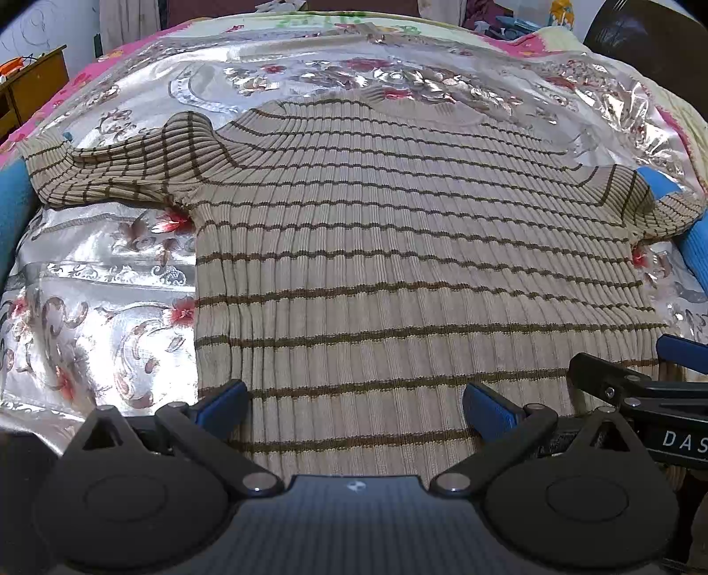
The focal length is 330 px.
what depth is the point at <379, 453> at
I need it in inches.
5.5 inches
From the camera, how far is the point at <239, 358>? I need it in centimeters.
15.9 centimeters
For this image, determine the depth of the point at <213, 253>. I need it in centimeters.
18.3 centimeters
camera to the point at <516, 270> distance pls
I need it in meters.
0.201 meters
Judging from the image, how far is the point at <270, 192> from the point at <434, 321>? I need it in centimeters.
14.7 centimeters
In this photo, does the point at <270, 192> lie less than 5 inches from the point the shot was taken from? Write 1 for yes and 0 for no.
0
